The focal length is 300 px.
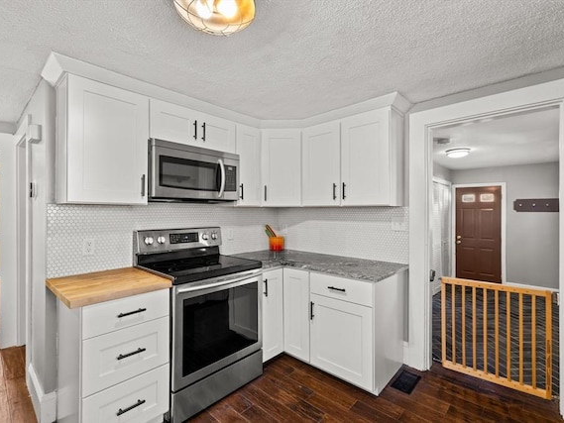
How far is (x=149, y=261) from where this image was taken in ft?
7.67

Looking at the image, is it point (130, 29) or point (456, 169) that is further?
point (456, 169)

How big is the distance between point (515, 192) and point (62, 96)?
6.64 meters

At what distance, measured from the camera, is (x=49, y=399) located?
6.15 ft

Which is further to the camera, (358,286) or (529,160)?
(529,160)

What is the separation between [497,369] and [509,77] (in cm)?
214

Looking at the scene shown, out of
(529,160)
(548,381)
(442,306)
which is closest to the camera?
(548,381)

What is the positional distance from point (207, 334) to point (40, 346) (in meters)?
1.14

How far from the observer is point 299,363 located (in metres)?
2.62

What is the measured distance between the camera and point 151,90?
6.96 ft

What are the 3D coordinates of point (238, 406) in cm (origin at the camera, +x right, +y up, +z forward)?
(-30, -134, 204)

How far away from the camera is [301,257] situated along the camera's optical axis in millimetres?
2968

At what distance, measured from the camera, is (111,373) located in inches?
62.6

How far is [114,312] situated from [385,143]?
2.21m

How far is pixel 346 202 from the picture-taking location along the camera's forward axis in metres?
2.65

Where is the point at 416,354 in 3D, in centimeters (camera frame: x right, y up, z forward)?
(112, -119, 254)

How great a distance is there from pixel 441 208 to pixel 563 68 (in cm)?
371

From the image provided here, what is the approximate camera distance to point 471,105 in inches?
90.6

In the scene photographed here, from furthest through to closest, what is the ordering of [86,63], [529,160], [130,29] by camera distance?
[529,160]
[86,63]
[130,29]

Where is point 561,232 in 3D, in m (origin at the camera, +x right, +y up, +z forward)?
(1.81, -0.13, 2.00)

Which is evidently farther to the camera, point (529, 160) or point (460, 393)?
point (529, 160)

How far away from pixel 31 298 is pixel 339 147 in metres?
2.88

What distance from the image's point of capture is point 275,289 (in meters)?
2.58
